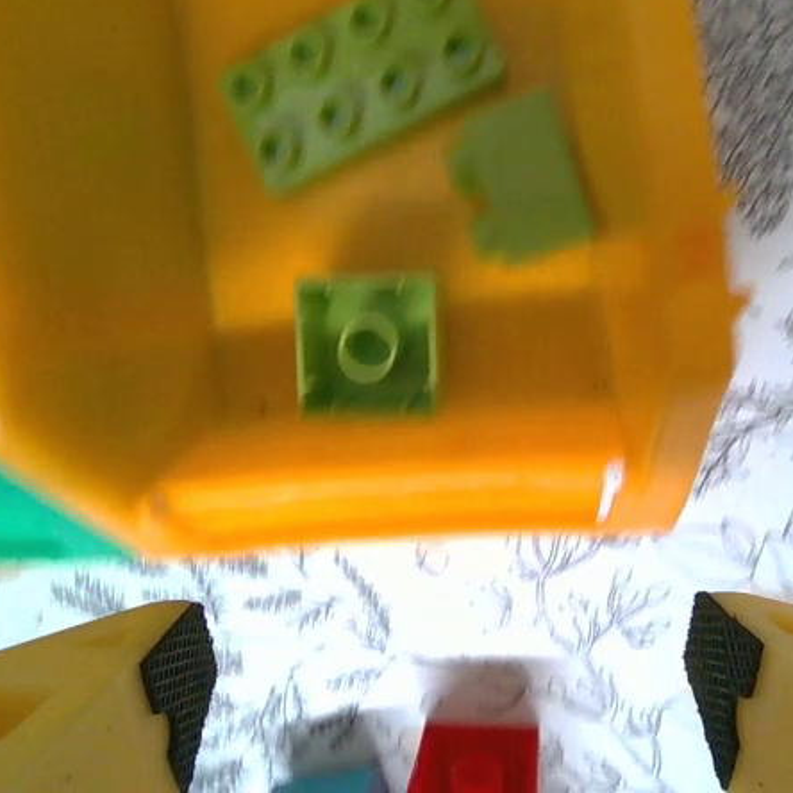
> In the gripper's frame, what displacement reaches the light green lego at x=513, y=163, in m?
0.014 to the right, 0.049 up, 0.073 forward
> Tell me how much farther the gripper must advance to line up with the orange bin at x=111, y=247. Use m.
0.069
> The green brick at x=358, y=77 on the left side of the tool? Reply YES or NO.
YES
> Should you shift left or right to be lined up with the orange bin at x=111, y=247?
left
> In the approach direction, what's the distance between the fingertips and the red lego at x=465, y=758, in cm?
5.0
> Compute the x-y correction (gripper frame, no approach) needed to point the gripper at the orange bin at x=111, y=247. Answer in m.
0.068 to the left, 0.034 up
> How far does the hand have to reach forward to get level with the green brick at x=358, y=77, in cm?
10.3
